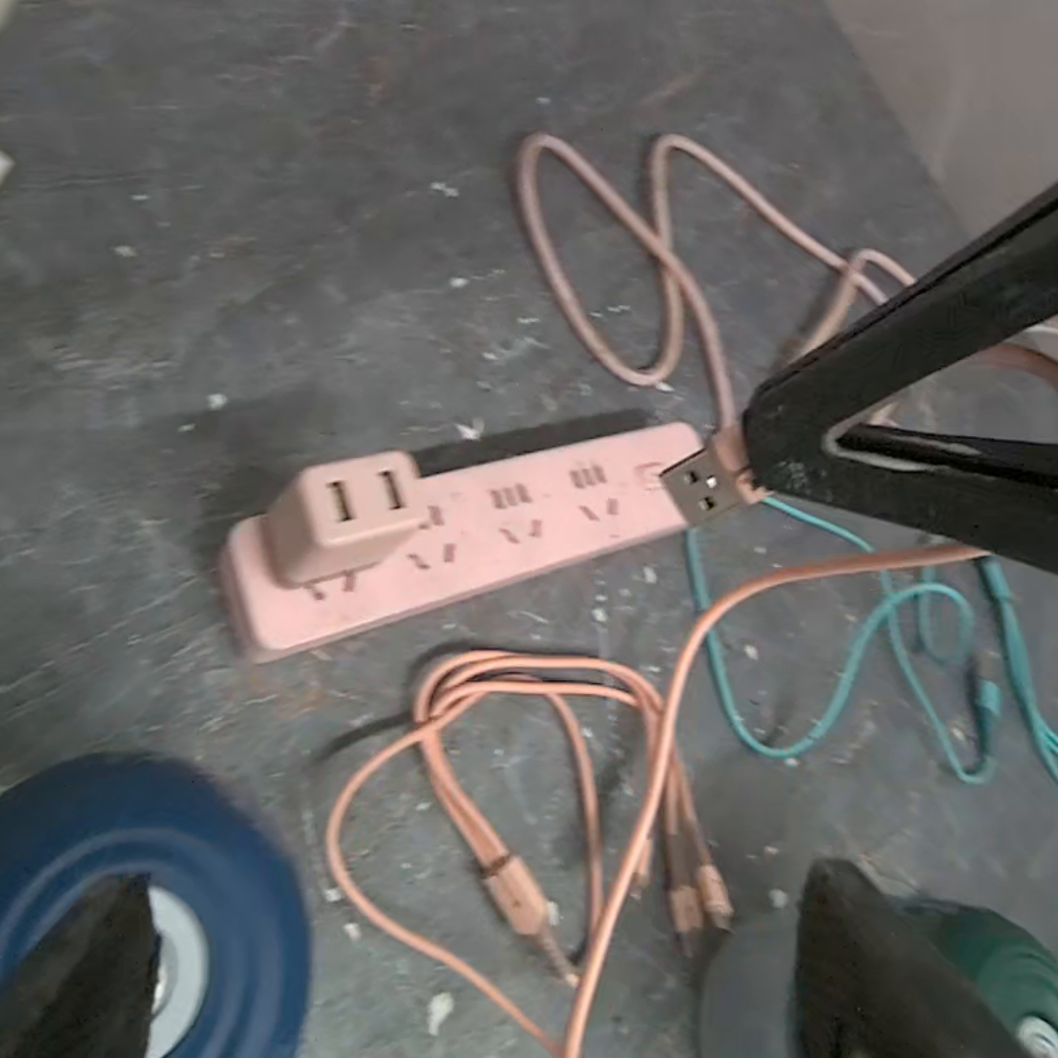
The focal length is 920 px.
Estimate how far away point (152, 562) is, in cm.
32.1
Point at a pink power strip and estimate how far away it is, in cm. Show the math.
Position in the image: (518, 518)
Edge pixels: (450, 472), (486, 592)
Span in the image = sqrt((486 - 450)^2 + (592 - 472)^2) = 125 px
Real span ≈ 4.6 cm
Distance = focal length * real span / span in the image = 920 * 4.6 / 125 = 33.9 cm
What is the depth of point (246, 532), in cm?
31.2
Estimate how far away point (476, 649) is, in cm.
36.4
